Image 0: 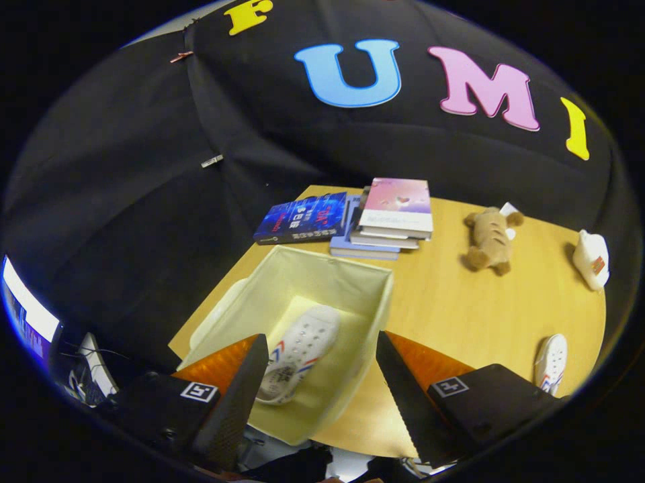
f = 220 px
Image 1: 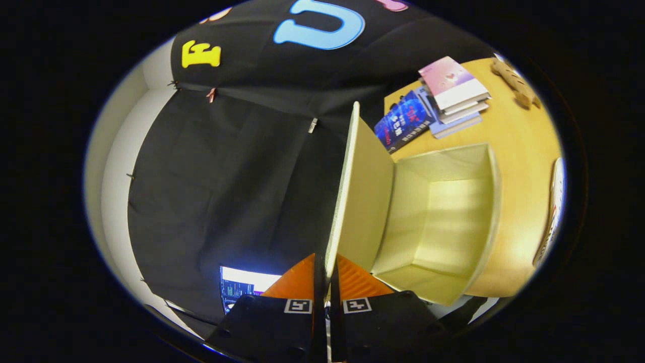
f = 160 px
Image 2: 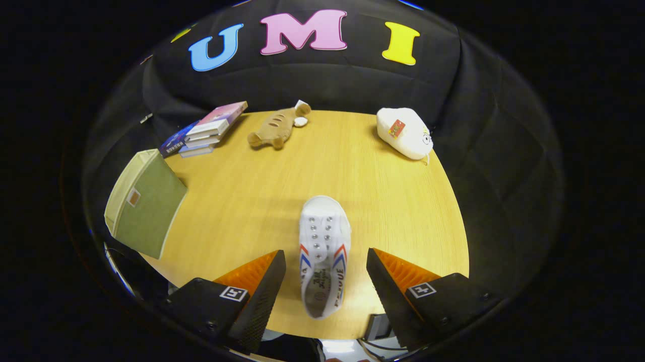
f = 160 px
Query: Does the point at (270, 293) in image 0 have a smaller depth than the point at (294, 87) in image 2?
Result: Yes.
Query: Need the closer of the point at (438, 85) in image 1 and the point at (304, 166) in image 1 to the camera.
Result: The point at (438, 85) in image 1.
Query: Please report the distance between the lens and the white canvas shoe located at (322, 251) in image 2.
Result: 0.223 m.
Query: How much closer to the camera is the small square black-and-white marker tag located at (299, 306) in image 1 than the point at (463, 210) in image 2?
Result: 0.544 m.
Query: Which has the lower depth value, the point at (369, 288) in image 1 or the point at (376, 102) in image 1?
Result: The point at (369, 288) in image 1.
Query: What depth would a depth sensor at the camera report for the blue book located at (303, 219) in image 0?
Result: 0.608 m.
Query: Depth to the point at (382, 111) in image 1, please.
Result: 0.835 m.
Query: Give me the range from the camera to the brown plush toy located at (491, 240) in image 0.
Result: 0.394 m.
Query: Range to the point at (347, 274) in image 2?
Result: 0.238 m.
